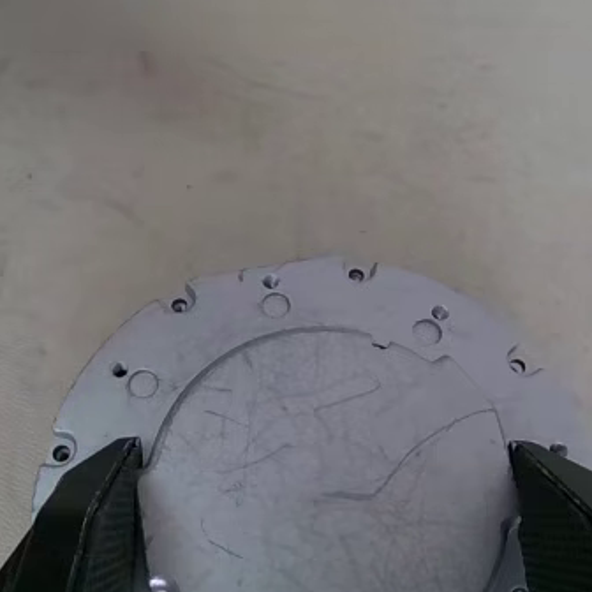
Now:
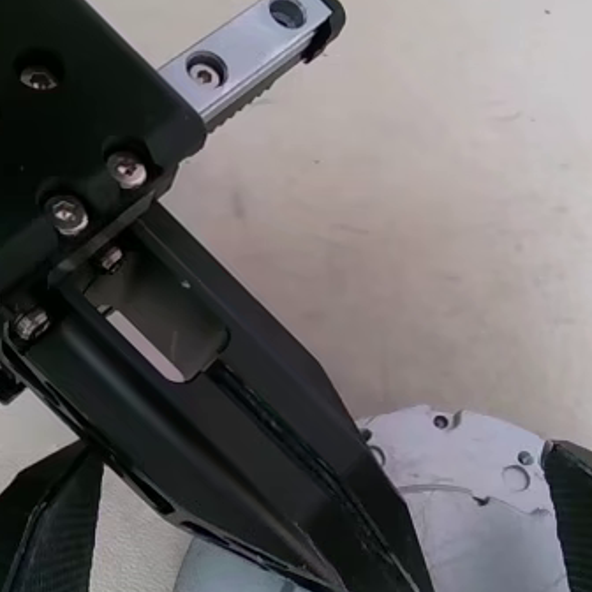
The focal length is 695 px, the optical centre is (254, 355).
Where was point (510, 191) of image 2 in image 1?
[436, 49]
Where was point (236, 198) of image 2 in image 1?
[147, 54]
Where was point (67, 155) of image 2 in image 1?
moved
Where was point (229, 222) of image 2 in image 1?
[139, 79]
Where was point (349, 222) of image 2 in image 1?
[266, 80]
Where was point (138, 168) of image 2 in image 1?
moved
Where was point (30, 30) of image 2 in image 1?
out of view
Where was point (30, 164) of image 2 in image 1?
moved
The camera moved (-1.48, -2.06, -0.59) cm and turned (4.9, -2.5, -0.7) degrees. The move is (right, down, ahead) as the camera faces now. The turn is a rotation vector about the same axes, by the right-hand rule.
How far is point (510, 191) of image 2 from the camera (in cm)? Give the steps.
In image 1: (436, 49)
Lens distortion: small
Without the rotation = (436, 49) rotated by (-4.9, 2.5, 0.7) degrees = (466, 117)
Disparity in y = 117 - 191 = -74 px
Pixels from centre = 117 - 355 = -238 px
Depth = (focal length × move down - pixels from centre × move ahead) / disparity = (695 × (-2.06) - (-238) × (-0.59)) / (-74) = (-1431.7 - 140.42) / (-74) = -1572.12 / (-74) = 21.2 cm
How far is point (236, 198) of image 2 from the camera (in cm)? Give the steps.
In image 1: (147, 54)
Lens distortion: small
Without the rotation = (147, 54) rotated by (-4.9, 2.5, 0.7) degrees = (184, 123)
Disparity in y = 123 - 198 = -75 px
Pixels from centre = 123 - 355 = -232 px
Depth = (focal length × move down - pixels from centre × move ahead) / disparity = (695 × (-2.06) - (-232) × (-0.59)) / (-75) = (-1431.7 - 136.88) / (-75) = -1568.58 / (-75) = 20.9 cm
